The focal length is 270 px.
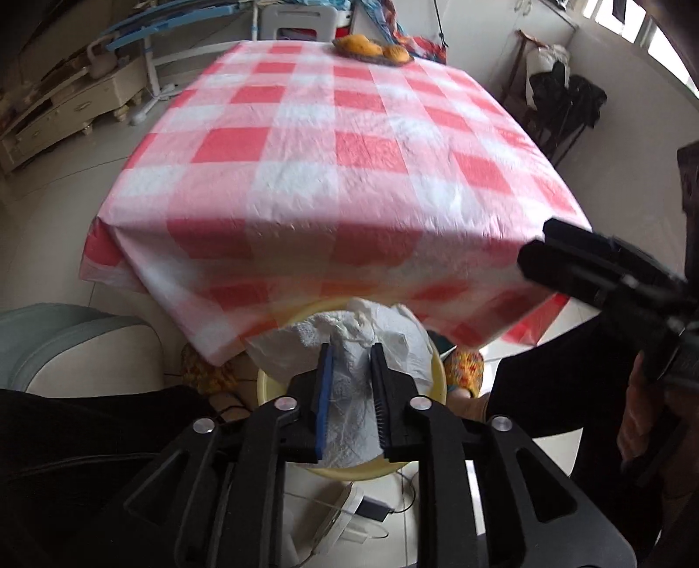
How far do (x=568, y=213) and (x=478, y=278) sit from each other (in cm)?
14.4

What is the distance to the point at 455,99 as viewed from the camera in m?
0.307

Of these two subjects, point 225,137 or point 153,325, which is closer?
point 225,137

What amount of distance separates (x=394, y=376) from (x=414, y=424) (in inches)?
0.92

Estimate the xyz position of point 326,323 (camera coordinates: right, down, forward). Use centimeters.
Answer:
(-1.0, 1.9, 12.7)

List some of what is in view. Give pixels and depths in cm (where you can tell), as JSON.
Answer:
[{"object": "red-and-white checked cloth", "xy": [350, 144], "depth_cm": 19.7}, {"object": "grey-green armchair", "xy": [83, 345]}, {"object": "crumpled white tissue", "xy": [350, 337], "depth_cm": 12.1}]

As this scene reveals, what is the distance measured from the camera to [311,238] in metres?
0.165

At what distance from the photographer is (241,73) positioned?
25.4 centimetres

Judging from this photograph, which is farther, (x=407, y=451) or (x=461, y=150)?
(x=461, y=150)

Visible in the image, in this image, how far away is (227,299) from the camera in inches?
10.18

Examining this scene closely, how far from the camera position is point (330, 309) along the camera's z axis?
0.310 m

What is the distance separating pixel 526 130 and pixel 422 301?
141.1 centimetres

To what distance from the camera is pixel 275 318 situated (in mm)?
330

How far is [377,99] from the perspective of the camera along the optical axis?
25.5 cm

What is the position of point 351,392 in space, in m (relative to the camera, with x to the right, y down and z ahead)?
(0.002, 0.049, 0.115)

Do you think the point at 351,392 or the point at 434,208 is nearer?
the point at 351,392

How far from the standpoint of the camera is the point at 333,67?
0.962 ft

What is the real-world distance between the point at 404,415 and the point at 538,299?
314 mm
